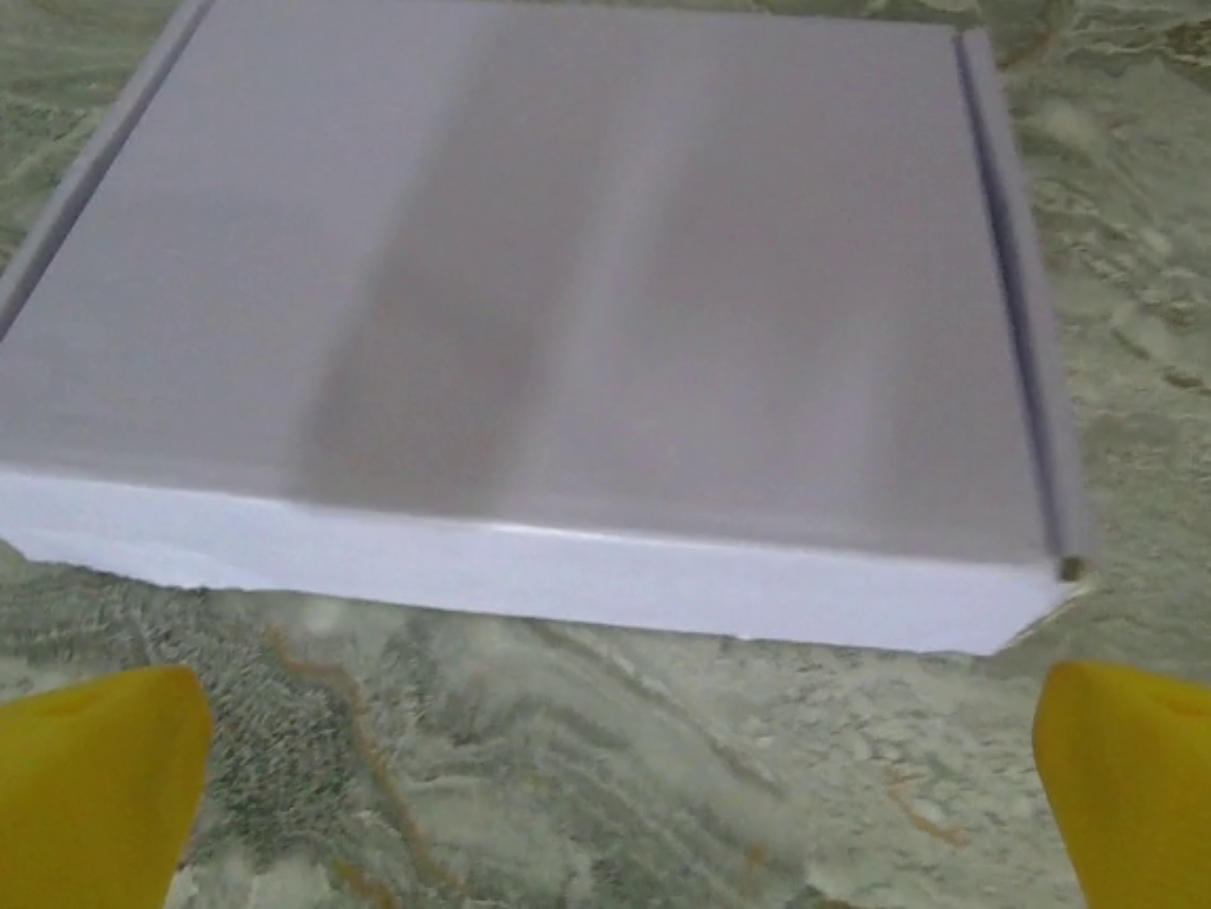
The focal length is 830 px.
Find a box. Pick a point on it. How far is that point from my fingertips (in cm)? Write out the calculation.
Where the fingertips would meet: at (615, 715), depth ≈ 9.3 cm
Box: at (601, 316), depth ≈ 15.5 cm
Ahead = object depth - fingertip depth = 15.5 - 9.3 = 6.2 cm
Right of the fingertips ≈ -0.2 cm
Down from the fingertips ≈ -5.1 cm
Straight-line distance = √(ahead² + right² + down²) = √(6.2² + (-0.2)² + (-5.1)²) = 8.0 cm
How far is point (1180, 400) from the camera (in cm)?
19.0
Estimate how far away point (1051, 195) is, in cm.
22.6
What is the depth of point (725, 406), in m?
0.14
